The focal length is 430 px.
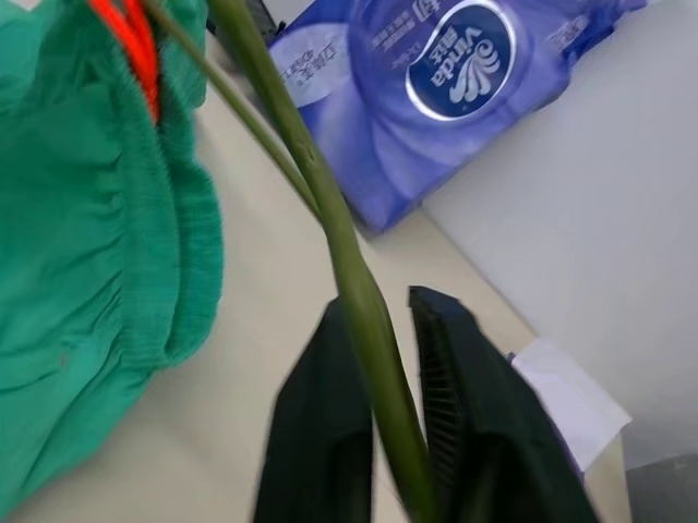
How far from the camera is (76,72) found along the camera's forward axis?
17.6 cm

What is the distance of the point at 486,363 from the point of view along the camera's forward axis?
7.1 cm

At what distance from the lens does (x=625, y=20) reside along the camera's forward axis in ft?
1.513

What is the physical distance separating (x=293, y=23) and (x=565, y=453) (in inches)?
20.01

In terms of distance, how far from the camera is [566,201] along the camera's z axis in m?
0.549

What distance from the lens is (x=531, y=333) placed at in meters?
0.625

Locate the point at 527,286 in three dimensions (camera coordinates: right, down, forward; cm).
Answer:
(25.3, 3.3, 60.4)

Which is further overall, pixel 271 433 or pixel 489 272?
pixel 489 272

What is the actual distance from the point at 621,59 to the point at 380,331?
55.8 centimetres

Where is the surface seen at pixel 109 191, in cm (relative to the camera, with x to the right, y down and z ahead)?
(-10.8, -3.2, 19.5)

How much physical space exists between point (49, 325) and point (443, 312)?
191 mm

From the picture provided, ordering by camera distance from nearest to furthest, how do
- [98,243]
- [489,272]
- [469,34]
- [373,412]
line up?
[373,412] → [98,243] → [469,34] → [489,272]

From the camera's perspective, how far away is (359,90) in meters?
0.462

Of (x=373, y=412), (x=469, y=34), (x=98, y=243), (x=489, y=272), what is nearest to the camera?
(x=373, y=412)

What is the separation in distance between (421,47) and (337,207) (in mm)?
437

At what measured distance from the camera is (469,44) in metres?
0.446

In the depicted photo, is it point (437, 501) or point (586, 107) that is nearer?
point (437, 501)

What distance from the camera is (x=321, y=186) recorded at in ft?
0.266

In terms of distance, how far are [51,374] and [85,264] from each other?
0.168 ft

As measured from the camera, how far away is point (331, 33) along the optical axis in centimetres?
46.3

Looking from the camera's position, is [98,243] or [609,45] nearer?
[98,243]

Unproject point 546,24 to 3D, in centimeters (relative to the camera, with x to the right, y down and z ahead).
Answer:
(21.9, -26.1, 46.8)
